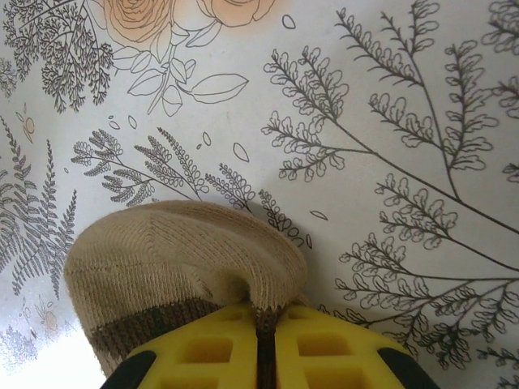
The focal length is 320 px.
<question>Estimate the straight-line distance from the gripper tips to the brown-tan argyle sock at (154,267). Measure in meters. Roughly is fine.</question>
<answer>0.04 meters.</answer>
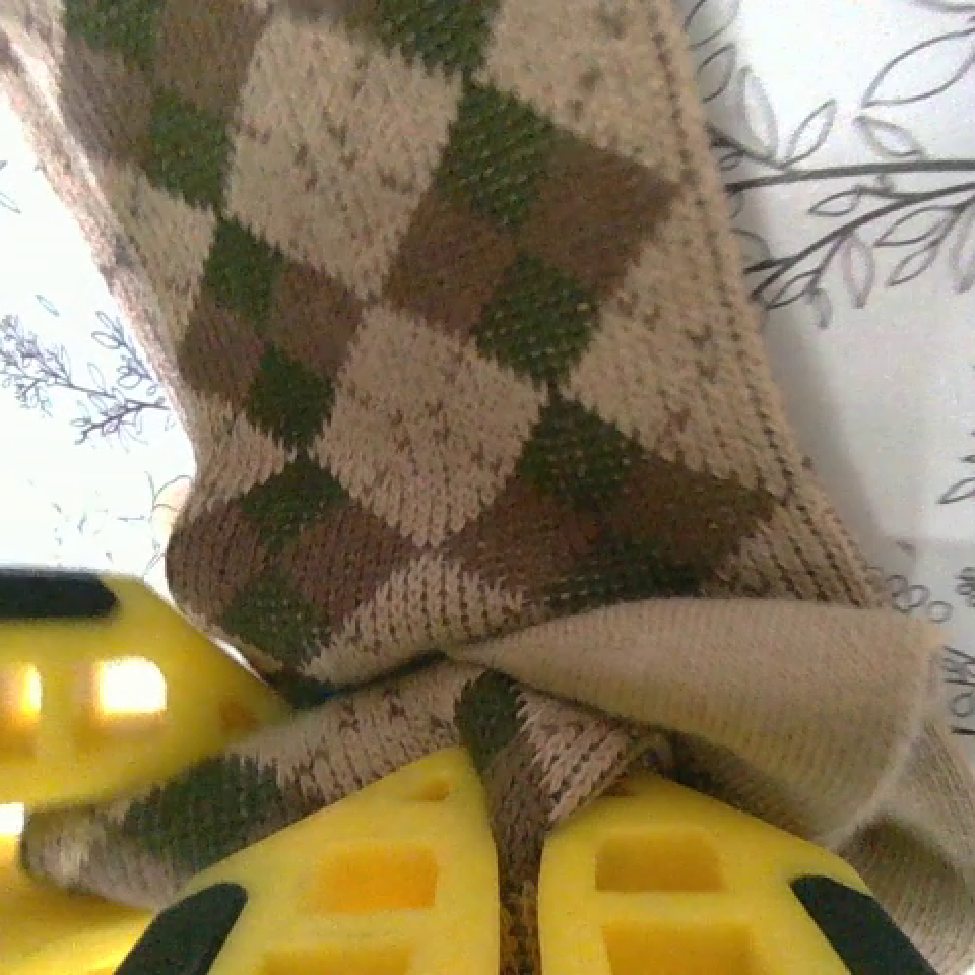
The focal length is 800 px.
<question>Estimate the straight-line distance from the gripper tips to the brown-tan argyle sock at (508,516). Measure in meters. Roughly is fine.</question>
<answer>0.03 meters.</answer>
